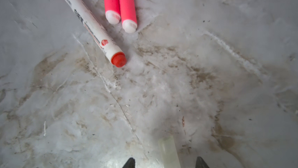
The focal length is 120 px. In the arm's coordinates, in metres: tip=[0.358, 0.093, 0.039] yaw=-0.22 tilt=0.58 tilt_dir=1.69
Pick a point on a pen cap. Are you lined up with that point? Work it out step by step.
Pen cap: pixel (170, 155)
Going straight down, the gripper lands at: (170, 153)
Gap right in the image ~ -0.001 m
Gap up in the image ~ -0.002 m
Image right, in the arm's axes = (cos(yaw), sin(yaw)) = (cos(-0.22), sin(-0.22)) = (0.976, -0.218)
Image up, in the arm's axes = (-sin(yaw), cos(yaw)) = (0.218, 0.976)
Move = gap right * image right + gap up * image up = -0.001 * (0.976, -0.218) + (-0.002) * (0.218, 0.976) = (-0.001, -0.002) m
Target = tip + move = (0.358, 0.093) + (-0.001, -0.002) = (0.357, 0.091) m
Length of the move = sqrt((-0.001)**2 + (-0.002)**2) = 0.002 m
Lined up (within 0.02 m)? 0.002 < 0.02, so yes
